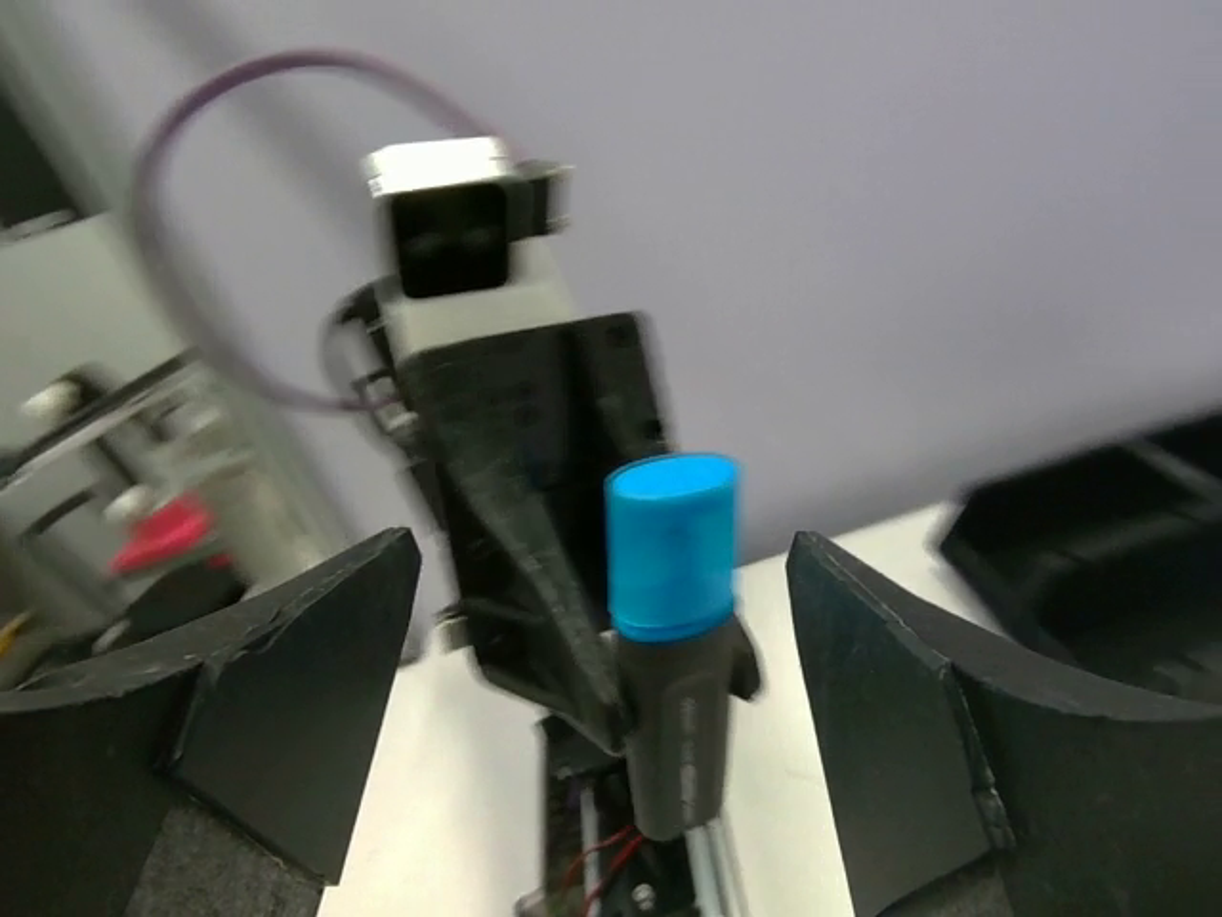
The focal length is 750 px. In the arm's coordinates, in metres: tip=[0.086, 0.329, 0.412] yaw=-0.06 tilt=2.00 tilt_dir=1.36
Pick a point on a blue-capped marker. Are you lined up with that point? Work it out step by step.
Blue-capped marker: pixel (673, 505)
Spot straight below the gripper: (635, 644)
Offset right in the image ~ 0.018 m
Offset up in the image ~ -0.010 m, after correcting for the viewing angle (in raw pixels, the point is above the landing spot)
Image right, in the arm's axes = (cos(yaw), sin(yaw)) = (cos(-0.06), sin(-0.06)) = (0.998, -0.060)
Image up, in the arm's axes = (-sin(yaw), cos(yaw)) = (0.060, 0.998)
Move = offset right * image right + offset up * image up = 0.018 * (0.998, -0.060) + (-0.010) * (0.060, 0.998) = (0.017, -0.011) m
New position = tip + move = (0.086, 0.329) + (0.017, -0.011) = (0.103, 0.318) m
Length of the move = sqrt(0.017**2 + (-0.011)**2) = 0.02025 m
Lined up (within 0.02 m)? 0.02025 >= 0.02, so no
